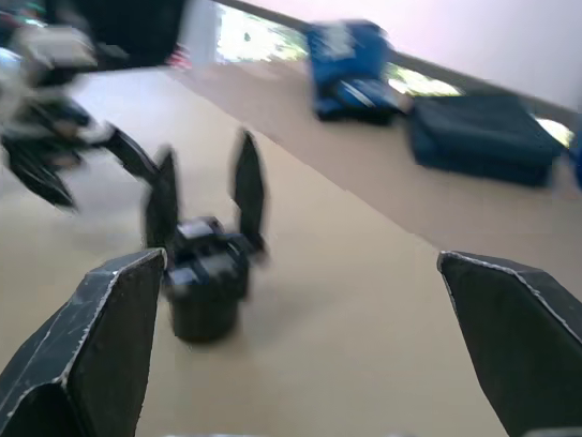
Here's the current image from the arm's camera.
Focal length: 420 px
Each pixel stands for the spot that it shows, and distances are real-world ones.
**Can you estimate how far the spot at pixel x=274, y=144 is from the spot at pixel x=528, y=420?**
50.1cm

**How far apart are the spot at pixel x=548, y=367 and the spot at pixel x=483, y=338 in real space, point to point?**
1.8cm

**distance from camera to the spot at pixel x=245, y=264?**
25.4cm

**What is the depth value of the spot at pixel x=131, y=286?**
8.0cm

